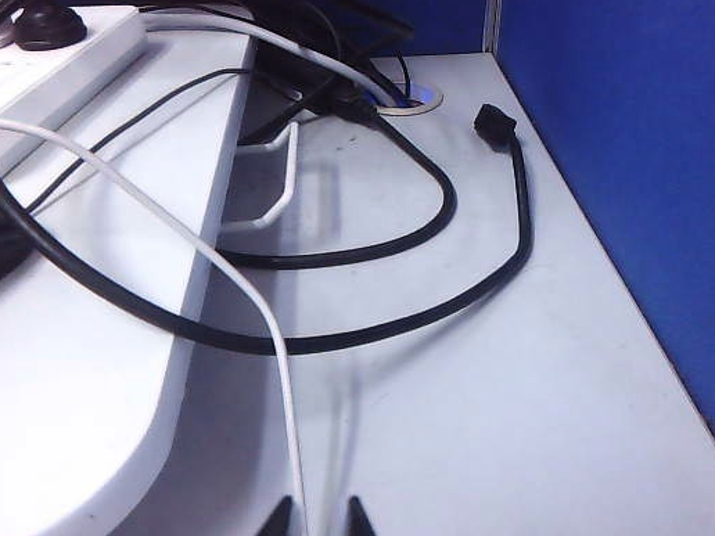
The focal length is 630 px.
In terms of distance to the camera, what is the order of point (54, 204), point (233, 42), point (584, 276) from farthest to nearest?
point (233, 42) → point (584, 276) → point (54, 204)

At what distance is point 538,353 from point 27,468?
0.651ft

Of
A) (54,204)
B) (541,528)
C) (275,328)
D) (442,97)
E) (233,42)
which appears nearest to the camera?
(541,528)

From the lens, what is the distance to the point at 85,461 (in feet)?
0.565

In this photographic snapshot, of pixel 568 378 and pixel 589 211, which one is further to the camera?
pixel 589 211

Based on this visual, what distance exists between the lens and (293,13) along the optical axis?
0.473 m

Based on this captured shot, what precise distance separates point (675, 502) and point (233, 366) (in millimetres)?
178

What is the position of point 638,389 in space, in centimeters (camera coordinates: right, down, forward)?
(11.7, 5.1, 26.2)

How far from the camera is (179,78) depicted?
381 millimetres

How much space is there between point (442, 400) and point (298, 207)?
16.0 centimetres

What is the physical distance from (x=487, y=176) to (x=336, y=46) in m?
0.147

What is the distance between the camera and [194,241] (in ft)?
0.809

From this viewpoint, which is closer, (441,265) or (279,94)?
(441,265)

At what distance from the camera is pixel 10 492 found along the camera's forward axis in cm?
16.6

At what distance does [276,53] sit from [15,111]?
0.206 m

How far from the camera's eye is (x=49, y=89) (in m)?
0.320

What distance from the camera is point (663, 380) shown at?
26.2cm

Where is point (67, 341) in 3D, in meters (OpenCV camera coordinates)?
(-0.094, 0.024, 0.208)

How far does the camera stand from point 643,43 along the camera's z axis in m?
0.266

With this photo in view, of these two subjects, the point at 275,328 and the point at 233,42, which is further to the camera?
the point at 233,42

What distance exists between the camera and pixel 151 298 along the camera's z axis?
0.223 metres

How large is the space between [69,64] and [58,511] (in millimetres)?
254

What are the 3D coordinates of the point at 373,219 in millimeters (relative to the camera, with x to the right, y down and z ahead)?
(9, -28, 356)
